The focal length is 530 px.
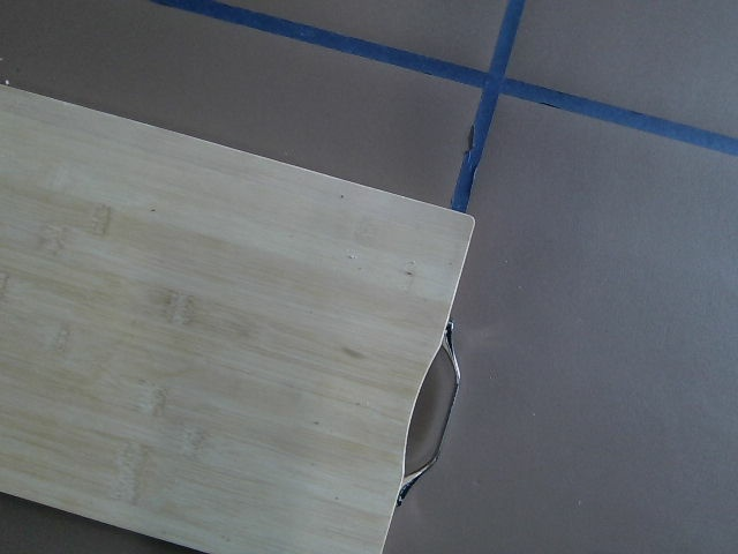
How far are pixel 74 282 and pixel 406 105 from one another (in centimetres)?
22.8

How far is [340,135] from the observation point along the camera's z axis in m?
0.334

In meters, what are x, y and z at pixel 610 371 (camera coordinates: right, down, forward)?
(0.150, 0.060, 0.334)

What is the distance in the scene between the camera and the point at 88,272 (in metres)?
0.318

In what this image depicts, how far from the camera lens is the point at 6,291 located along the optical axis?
1.044 feet

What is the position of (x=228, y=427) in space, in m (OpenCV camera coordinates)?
(-0.084, 0.090, 0.317)

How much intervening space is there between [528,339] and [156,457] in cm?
23.7

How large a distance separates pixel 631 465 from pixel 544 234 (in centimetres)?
15.4

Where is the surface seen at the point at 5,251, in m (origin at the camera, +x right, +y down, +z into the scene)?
(-0.219, -0.015, 0.319)

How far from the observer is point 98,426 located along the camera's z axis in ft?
1.038

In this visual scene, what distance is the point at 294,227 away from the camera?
0.320 meters

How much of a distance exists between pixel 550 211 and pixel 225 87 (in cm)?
21.8

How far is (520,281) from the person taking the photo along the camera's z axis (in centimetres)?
33.4

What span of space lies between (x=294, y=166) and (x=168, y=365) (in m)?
0.141

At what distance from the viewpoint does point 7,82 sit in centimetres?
33.6

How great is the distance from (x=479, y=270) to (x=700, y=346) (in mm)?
147

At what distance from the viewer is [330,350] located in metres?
0.317

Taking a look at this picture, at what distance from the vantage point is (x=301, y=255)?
31.9 centimetres
